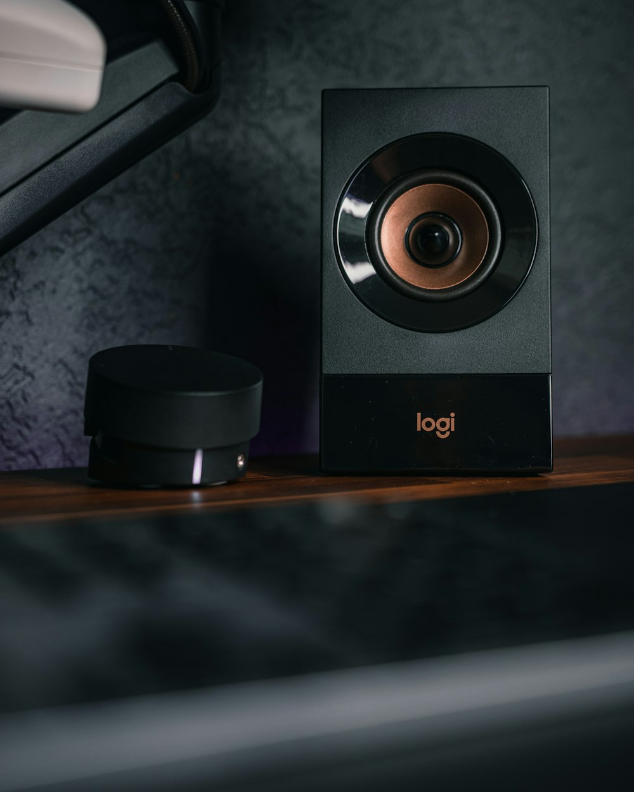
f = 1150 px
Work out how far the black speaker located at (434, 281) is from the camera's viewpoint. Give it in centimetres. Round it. 50 cm
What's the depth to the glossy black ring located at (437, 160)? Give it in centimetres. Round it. 49 cm
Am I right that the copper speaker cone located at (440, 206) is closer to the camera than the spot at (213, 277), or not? yes
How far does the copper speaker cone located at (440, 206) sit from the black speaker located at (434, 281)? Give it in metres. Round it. 0.03 m
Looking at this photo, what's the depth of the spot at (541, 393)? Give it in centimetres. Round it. 48 cm
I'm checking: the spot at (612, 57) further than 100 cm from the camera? no
